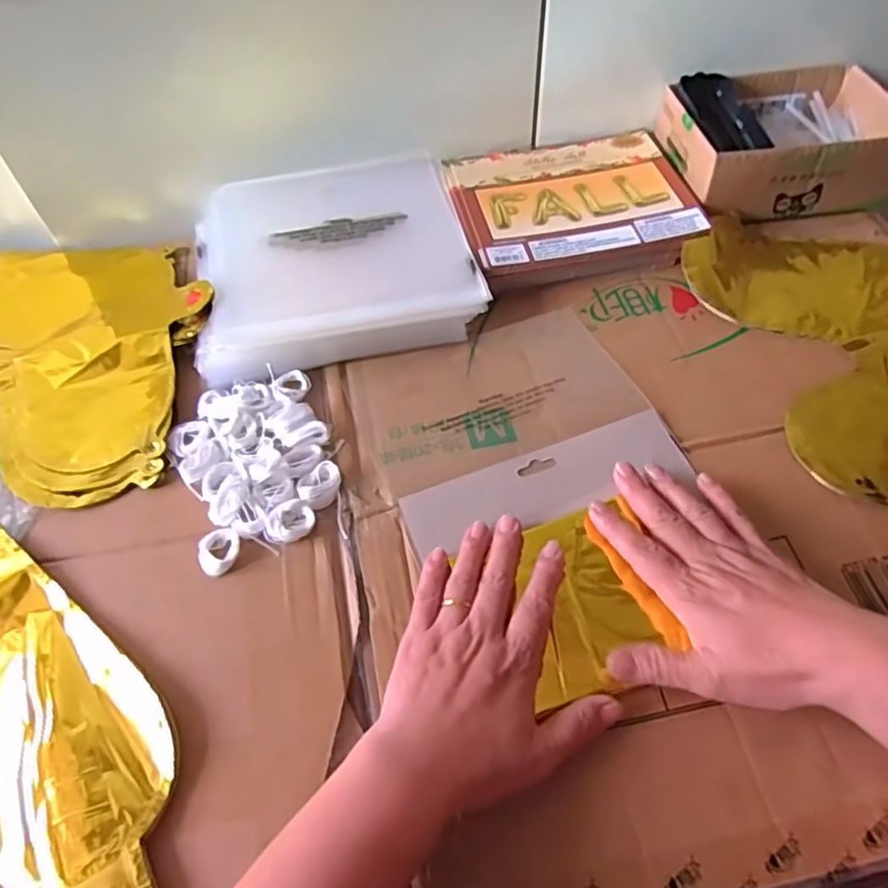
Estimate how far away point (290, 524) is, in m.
0.421
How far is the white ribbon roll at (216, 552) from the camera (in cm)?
41.9
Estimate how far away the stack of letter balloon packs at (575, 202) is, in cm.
59.0
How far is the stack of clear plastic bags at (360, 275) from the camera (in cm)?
56.0
